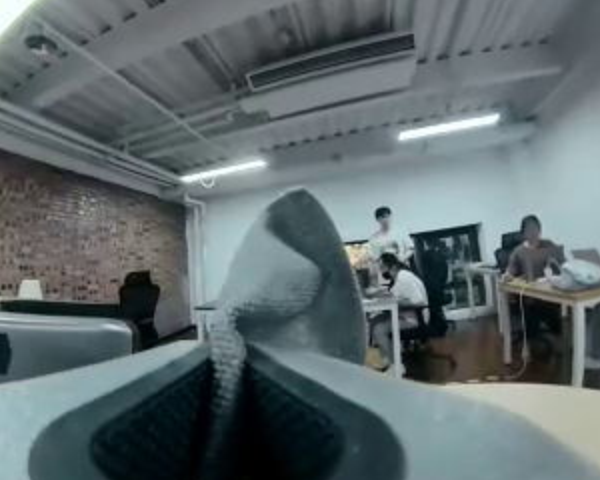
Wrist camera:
Operator: So is pixel (433, 17) further from the camera than 480 cm, would you say? True or false?
Robot: false
Operator: So is pixel (23, 243) further from the camera than 350 cm, would you say? True or false?
Robot: false
Operator: So is pixel (43, 7) further from the camera than 300 cm, would you say? True or false?
Robot: false
